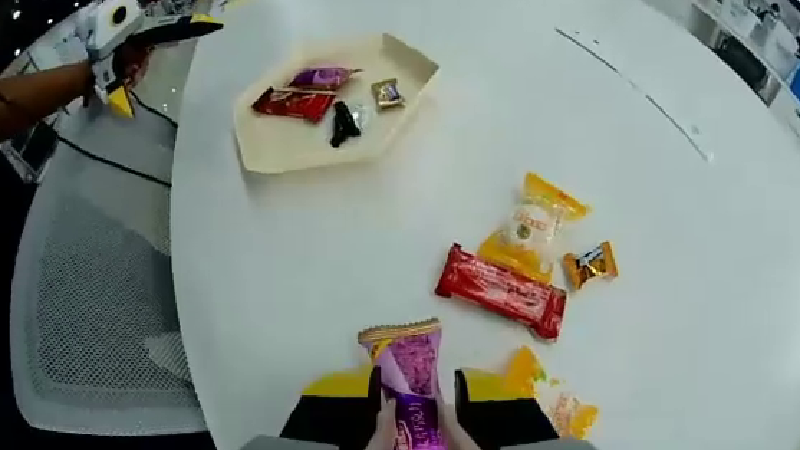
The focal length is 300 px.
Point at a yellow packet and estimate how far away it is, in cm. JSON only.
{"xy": [536, 222], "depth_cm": 19.1}
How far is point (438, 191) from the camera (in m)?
0.23
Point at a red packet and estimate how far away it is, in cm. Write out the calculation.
Pixel: (500, 292)
Opposite edges: (495, 313), (513, 270)
Apparent size = √((513 - 495)² + (313 - 270)²) = 47 px
Physical size ≈ 2.9 cm
Depth = focal length × physical size / apparent size = 300 × 2.9 / 47 = 18.5 cm
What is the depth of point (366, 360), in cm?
17.9
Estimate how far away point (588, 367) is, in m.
0.17
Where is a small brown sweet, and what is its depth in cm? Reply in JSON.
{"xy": [387, 92], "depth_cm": 27.0}
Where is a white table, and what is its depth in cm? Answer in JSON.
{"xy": [655, 248], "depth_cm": 19.7}
